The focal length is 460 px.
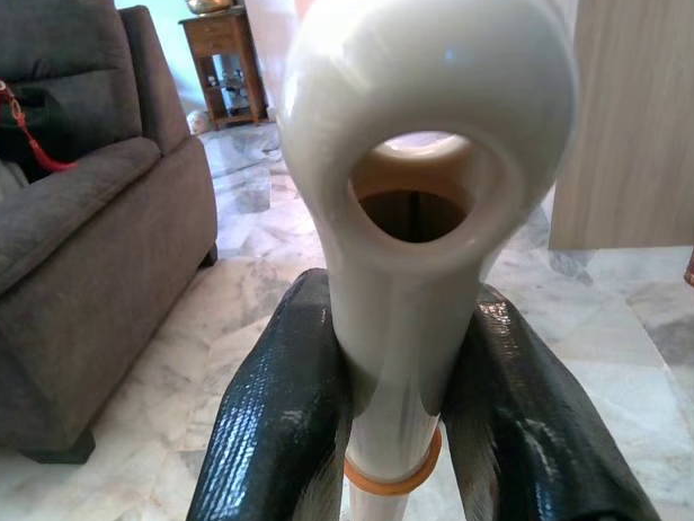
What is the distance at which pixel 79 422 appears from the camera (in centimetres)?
96.3

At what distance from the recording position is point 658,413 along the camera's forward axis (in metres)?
0.907

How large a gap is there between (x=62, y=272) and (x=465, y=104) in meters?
1.016

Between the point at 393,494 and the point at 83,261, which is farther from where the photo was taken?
the point at 83,261

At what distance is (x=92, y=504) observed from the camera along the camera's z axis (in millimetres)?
928

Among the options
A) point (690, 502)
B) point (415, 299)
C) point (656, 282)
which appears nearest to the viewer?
point (415, 299)

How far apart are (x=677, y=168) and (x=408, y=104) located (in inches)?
55.25

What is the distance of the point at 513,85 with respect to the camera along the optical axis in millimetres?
64

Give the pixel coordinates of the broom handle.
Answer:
(421, 212)

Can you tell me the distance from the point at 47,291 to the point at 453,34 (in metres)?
1.010

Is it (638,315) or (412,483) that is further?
(638,315)

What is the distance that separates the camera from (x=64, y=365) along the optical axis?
2.983ft

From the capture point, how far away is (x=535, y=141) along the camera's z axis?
0.224 ft

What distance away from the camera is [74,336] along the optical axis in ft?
3.038

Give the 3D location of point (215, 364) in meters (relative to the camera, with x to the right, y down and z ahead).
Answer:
(-0.348, 0.276, 1.219)

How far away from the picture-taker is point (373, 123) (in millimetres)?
64

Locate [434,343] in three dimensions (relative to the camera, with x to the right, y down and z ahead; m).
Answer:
(0.012, 0.012, 0.065)

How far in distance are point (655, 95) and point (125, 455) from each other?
1.472 m
